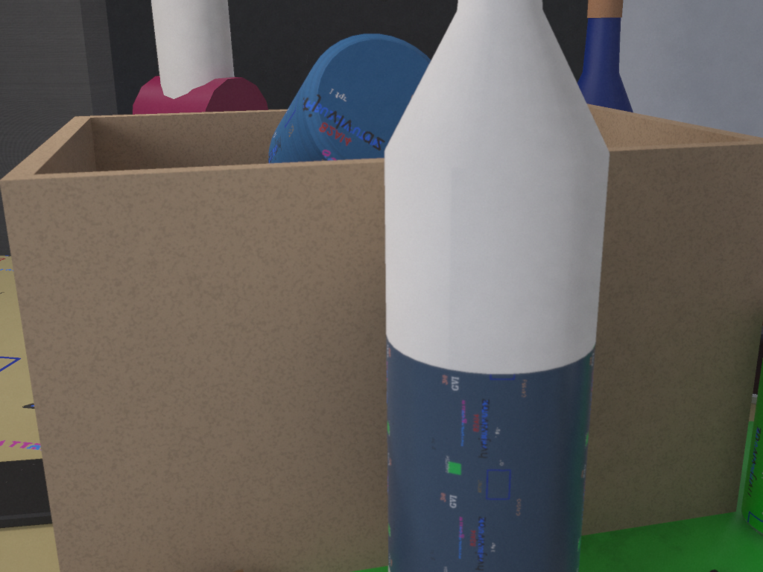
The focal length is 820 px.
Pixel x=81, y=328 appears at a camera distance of 0.369m.
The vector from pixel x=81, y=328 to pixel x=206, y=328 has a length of 0.055m.
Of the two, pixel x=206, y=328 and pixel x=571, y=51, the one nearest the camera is pixel x=206, y=328.
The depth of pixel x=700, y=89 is 2.158m.
